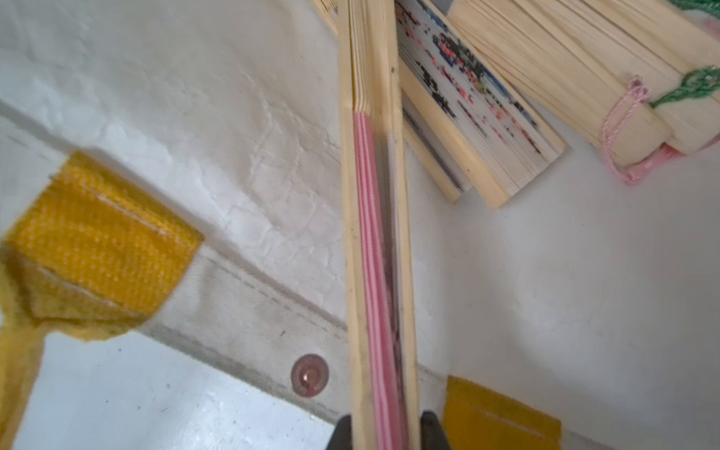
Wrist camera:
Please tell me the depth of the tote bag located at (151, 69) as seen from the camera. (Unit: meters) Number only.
0.116
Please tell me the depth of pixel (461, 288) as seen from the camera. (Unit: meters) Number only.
0.163
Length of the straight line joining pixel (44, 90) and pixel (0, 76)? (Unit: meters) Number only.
0.009
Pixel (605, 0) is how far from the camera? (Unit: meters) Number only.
0.138
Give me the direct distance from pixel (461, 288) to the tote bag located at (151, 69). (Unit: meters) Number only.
0.138
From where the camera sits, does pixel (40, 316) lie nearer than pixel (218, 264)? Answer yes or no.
Yes
